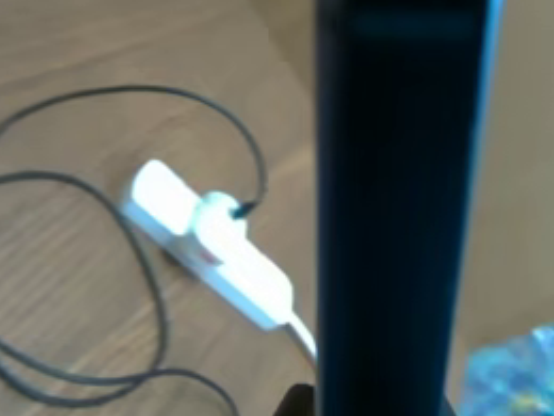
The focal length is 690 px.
1. Is the spot at <120, 338> more in the foreground than the spot at <280, 201>?
A: Yes
B: No
A
2. what depth is the spot at <82, 242> at
A: 571 mm
B: 322 mm
A
3. Estimate how far the spot at <154, 201> lies from the spot at <82, 242> in the physical scene.
A: 76 mm
B: 36 mm
A
4. Which of the spot at <26, 45> and the spot at <495, 114> is the camera farther from?
A: the spot at <26, 45>
B: the spot at <495, 114>
B
5. Along the viewing direction, how far away is the spot at <154, 201>?
A: 1359 mm
B: 620 mm
B
6. Please determine how far apart the spot at <26, 45> and the spot at <491, 318> are.
A: 496 mm
B: 783 mm
B
